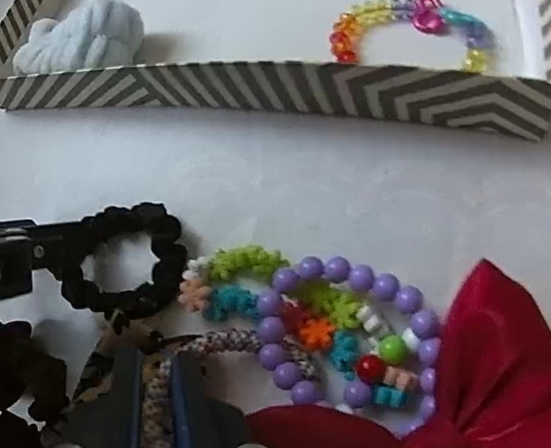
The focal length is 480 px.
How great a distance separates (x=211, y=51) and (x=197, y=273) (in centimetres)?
12.5

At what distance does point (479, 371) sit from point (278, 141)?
0.412 feet

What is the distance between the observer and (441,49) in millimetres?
197

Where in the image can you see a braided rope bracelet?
(232, 343)

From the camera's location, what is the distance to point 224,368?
0.174m

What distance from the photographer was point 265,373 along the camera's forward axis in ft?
0.553

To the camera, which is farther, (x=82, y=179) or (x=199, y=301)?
(x=82, y=179)

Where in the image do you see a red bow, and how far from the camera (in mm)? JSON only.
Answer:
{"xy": [504, 378], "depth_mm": 123}

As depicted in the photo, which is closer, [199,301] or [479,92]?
[479,92]

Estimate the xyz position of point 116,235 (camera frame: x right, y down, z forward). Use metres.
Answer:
(-0.073, 0.005, 0.211)

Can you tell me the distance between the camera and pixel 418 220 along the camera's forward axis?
0.175 m

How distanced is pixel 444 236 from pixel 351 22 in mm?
109

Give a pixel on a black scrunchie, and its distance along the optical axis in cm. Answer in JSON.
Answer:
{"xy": [147, 265], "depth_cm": 20.2}

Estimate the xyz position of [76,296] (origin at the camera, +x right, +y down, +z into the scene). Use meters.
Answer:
(-0.085, 0.031, 0.190)

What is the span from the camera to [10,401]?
0.543 ft

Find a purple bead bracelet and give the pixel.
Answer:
(348, 324)

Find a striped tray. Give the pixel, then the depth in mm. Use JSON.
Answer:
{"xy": [247, 95], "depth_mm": 202}

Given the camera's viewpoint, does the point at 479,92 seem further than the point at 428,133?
No

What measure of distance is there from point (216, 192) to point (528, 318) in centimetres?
13.6

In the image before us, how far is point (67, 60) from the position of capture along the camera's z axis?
22.6cm

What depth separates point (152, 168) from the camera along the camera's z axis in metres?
0.222

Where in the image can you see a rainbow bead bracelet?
[410,25]

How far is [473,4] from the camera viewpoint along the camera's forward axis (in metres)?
0.201
